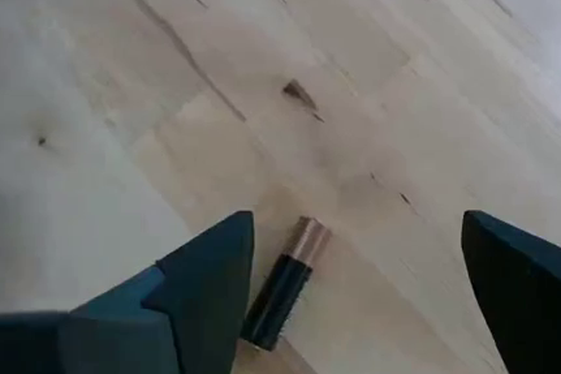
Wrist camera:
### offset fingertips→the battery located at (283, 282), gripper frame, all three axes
left by 27 millimetres, down by 41 millimetres and forward by 34 millimetres

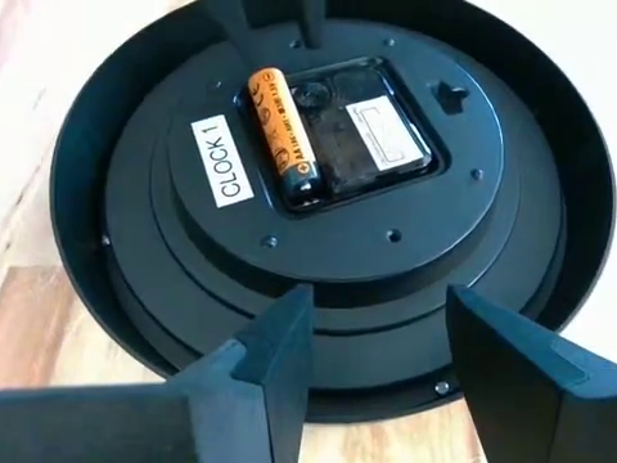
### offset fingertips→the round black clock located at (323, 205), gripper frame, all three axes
left by 19 millimetres, up by 14 millimetres and forward by 42 millimetres

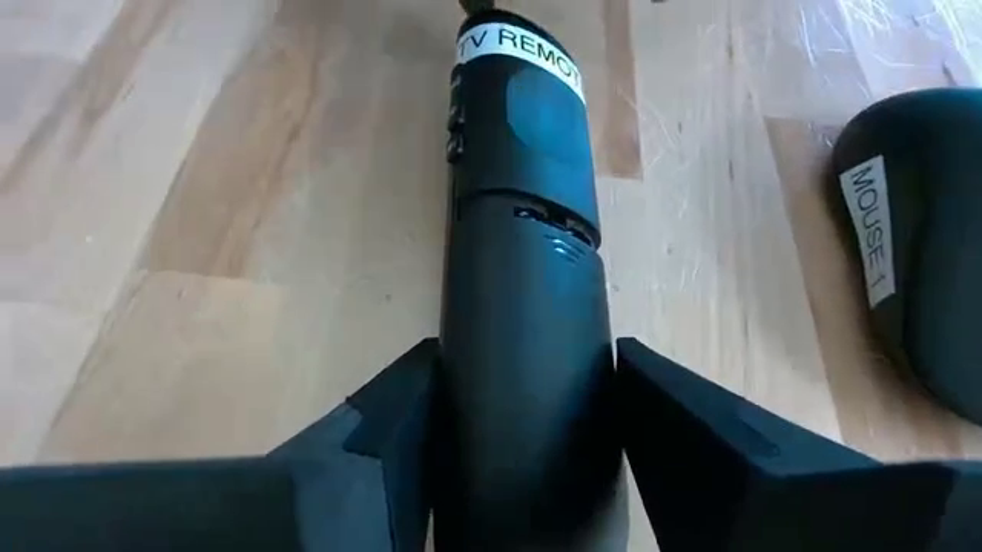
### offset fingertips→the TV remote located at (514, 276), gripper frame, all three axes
left by 6 millimetres, up by 22 millimetres and back by 8 millimetres

